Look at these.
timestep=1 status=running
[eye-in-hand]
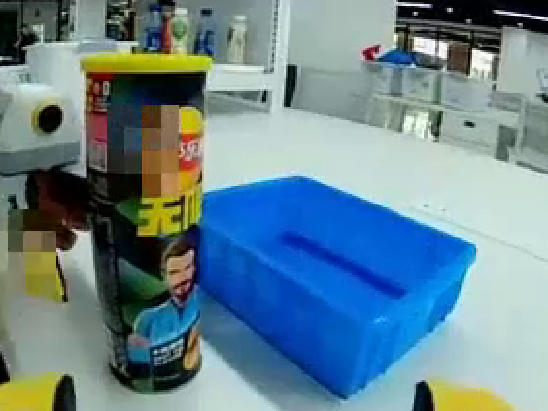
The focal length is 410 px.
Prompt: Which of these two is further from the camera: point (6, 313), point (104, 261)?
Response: Between point (6, 313) and point (104, 261), the greater distance from the camera belongs to point (6, 313).

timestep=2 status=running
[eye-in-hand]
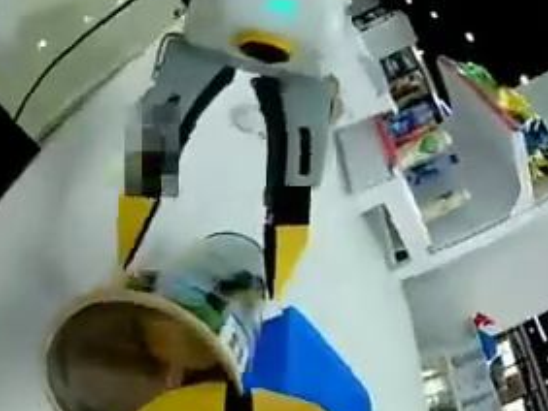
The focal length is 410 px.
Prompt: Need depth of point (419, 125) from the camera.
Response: Looking through the camera, point (419, 125) is about 125.5 cm away.

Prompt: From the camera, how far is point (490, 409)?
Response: The depth at point (490, 409) is 207.3 cm.

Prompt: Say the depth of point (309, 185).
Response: The estimated depth of point (309, 185) from the camera is 23.1 cm.

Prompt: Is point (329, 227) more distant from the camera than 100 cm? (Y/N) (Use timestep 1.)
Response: N

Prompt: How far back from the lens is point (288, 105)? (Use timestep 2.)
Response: Relative to the camera, point (288, 105) sits at a depth of 22.0 cm.

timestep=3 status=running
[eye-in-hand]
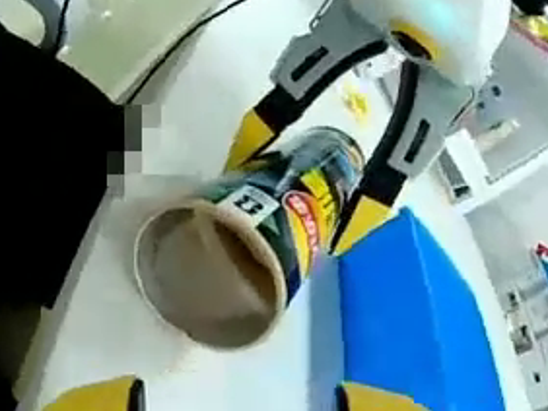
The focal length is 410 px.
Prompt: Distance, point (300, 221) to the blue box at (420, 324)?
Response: The distance of point (300, 221) from the blue box at (420, 324) is about 12.2 cm.

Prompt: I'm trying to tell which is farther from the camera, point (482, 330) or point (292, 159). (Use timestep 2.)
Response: Of point (482, 330) and point (292, 159), the camera is farther from point (482, 330).

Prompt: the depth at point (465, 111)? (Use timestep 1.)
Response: The camera sees point (465, 111) at a depth of 233.0 cm.

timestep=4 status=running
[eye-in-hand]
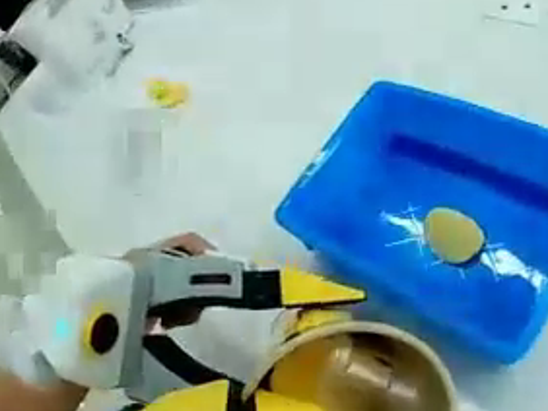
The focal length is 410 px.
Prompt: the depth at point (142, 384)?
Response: The camera is separated from point (142, 384) by 22.4 cm.

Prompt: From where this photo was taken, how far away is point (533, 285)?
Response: The camera sees point (533, 285) at a depth of 27.8 cm.

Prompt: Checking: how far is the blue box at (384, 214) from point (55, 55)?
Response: distance from the blue box at (384, 214) to point (55, 55) is roughly 95.7 cm

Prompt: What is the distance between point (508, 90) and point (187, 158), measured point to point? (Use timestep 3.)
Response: The distance separating point (508, 90) and point (187, 158) is roughly 142.6 cm.

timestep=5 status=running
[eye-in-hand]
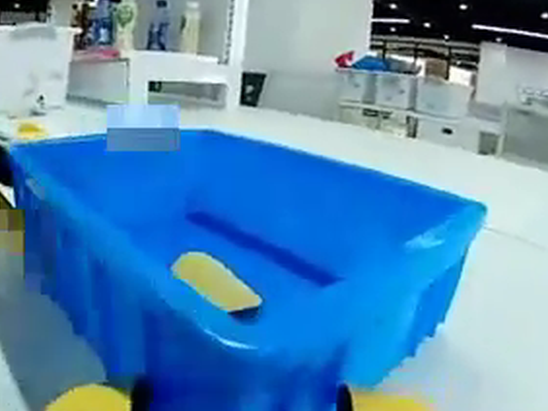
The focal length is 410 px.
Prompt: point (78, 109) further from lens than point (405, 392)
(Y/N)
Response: Y

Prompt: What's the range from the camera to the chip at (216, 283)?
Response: The depth of the chip at (216, 283) is 20.2 cm.

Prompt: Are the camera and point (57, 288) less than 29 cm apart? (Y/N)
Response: Y

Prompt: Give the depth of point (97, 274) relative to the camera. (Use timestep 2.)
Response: The picture puts point (97, 274) at a depth of 23.4 cm.

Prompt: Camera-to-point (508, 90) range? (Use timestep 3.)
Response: The picture puts point (508, 90) at a depth of 127.8 cm.

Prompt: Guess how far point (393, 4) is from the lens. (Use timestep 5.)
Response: The distance from the camera to point (393, 4) comes out to 527.9 cm.

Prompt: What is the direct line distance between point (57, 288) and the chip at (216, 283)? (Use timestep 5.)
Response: The real-world distance between point (57, 288) and the chip at (216, 283) is approximately 7.8 cm.

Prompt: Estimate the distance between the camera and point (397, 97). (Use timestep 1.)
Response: Measured from the camera, point (397, 97) is 264.4 cm away.

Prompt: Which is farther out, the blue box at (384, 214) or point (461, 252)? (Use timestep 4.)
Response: Comparing point (461, 252) and the blue box at (384, 214), the more distant object is the blue box at (384, 214).

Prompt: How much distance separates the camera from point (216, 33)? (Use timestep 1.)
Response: The camera is separated from point (216, 33) by 141.9 cm.

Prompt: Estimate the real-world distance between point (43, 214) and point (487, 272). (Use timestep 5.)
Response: distance from point (43, 214) to point (487, 272) is roughly 30.0 cm

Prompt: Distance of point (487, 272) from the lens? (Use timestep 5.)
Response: The distance from the camera to point (487, 272) comes out to 28.8 cm.

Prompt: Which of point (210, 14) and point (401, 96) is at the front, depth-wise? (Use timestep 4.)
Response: Between point (210, 14) and point (401, 96), the one that comes first in depth is point (401, 96).

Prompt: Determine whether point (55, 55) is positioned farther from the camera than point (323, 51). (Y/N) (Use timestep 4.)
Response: Y

